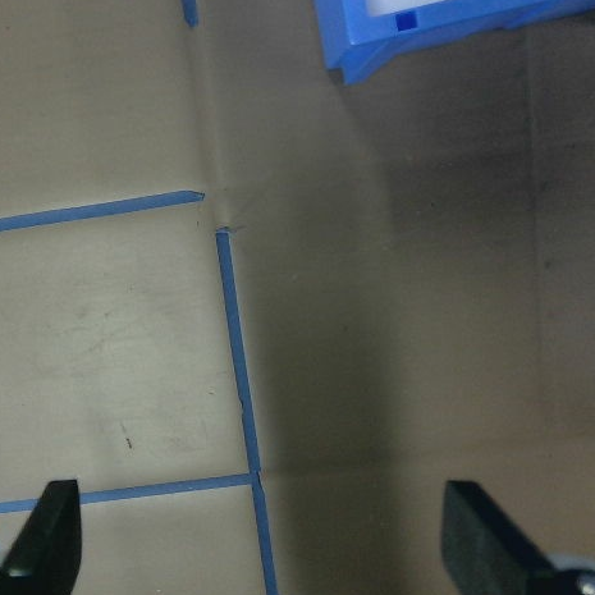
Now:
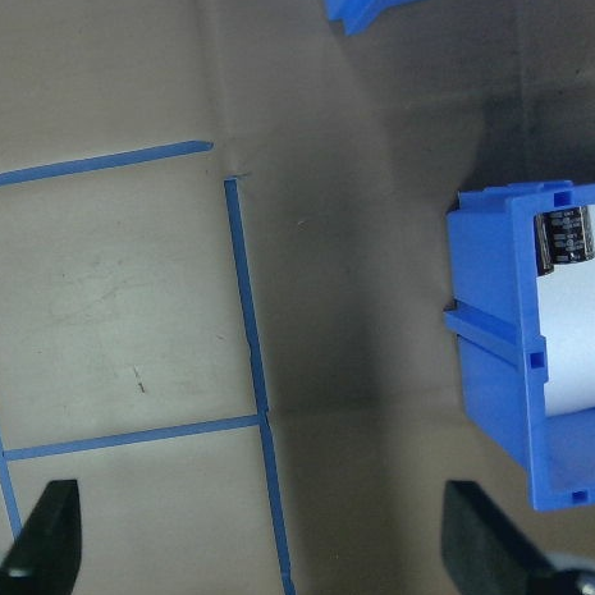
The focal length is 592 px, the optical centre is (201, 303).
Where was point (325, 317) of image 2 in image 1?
[321, 375]
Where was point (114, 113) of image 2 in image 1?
[103, 161]
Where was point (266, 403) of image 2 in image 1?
[259, 462]
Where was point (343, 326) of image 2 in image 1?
[340, 385]
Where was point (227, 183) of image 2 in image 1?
[219, 235]
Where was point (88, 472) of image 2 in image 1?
hidden
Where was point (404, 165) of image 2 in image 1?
[406, 219]
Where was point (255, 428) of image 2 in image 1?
[246, 487]
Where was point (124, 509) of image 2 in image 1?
[110, 567]
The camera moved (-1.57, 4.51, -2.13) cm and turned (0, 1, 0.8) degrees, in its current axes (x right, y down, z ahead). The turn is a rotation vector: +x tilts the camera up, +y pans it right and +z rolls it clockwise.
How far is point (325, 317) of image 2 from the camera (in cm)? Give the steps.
In image 1: (321, 375)
Lens distortion: small
With the camera's turn undone = (321, 375) rotated by (0, -1, -0.8) degrees = (311, 373)
Disparity in y = 373 - 317 = 56 px
Pixels from centre = 373 - 303 = 70 px
Depth = (focal length × move down - pixels from centre × move ahead) / disparity = (592 × 4.51 - 70 × (-2.13)) / 56 = (2669.92 - (-149.1)) / 56 = 2819.02 / 56 = 50.3 cm
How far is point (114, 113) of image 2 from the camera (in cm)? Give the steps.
In image 1: (103, 161)
Lens distortion: small
With the camera's turn undone = (103, 161) rotated by (0, -1, -0.8) degrees = (90, 162)
Disparity in y = 162 - 113 = 49 px
Pixels from centre = 162 - 303 = -141 px
Depth = (focal length × move down - pixels from centre × move ahead) / disparity = (592 × 4.51 - (-141) × (-2.13)) / 49 = (2669.92 - 300.33) / 49 = 2369.59 / 49 = 48.4 cm
